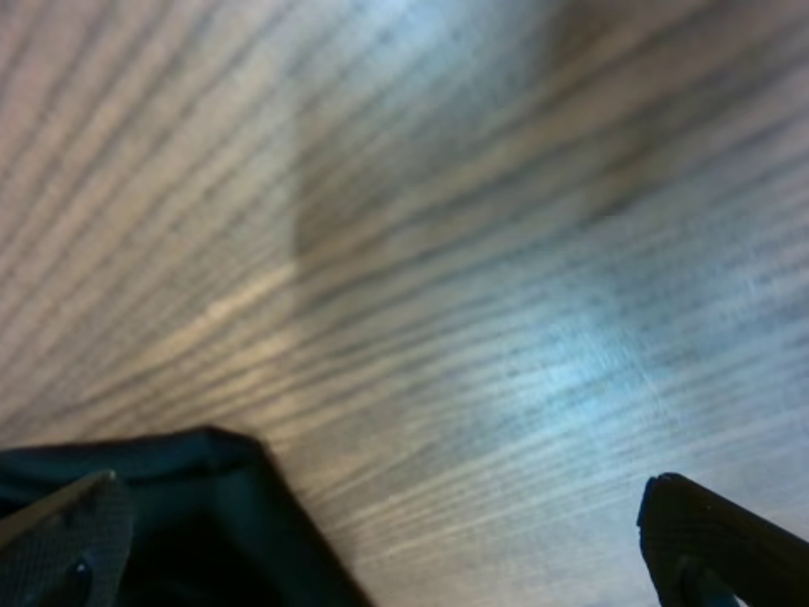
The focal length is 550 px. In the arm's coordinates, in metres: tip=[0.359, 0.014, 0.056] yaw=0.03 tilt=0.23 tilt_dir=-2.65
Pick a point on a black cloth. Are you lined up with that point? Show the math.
Black cloth: pixel (230, 548)
Where the gripper would land: (433, 313)
Offset right in the picture ≈ -0.078 m
Offset up in the picture ≈ -0.122 m
Picture right, in the arm's axes = (cos(yaw), sin(yaw)) = (cos(0.03), sin(0.03)) = (1.000, 0.030)
Picture up, in the arm's axes = (-sin(yaw), cos(yaw)) = (-0.030, 1.000)
Move = offset right × picture right + offset up × picture up = -0.078 × (1.000, 0.030) + (-0.122) × (-0.030, 1.000) = (-0.074, -0.124) m
Target = tip + move = (0.359, 0.014) + (-0.074, -0.124) = (0.285, -0.110) m
Distance to move = √((-0.074)² + (-0.124)²) = 0.144 m
Lined up (within 0.02 m)? 0.144 ≥ 0.02, so no
